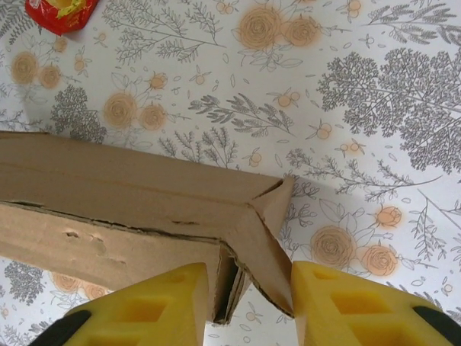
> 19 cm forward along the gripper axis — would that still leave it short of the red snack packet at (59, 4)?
Yes.
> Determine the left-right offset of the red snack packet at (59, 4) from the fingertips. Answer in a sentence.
Laterally, the red snack packet at (59, 4) lies away from the gripper tips by 212 mm left.
